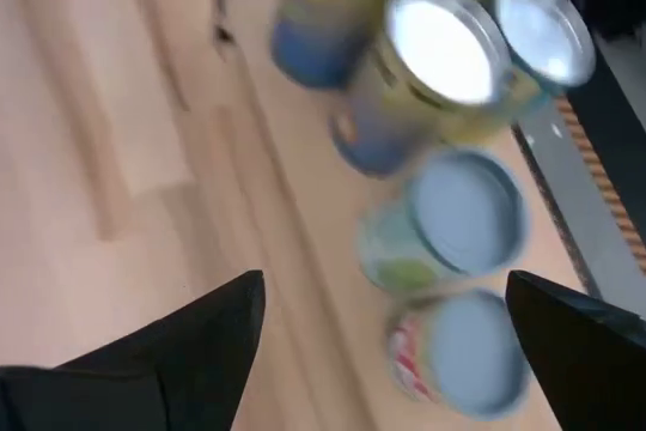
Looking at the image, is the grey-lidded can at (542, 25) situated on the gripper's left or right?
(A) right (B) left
A
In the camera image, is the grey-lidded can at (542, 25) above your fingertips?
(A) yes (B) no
A
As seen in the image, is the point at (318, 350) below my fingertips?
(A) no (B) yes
B
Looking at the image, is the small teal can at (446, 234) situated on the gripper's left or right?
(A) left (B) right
B
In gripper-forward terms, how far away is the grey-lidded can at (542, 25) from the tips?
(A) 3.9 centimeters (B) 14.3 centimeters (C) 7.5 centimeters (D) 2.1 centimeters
B
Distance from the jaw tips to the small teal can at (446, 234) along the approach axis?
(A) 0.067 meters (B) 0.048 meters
A
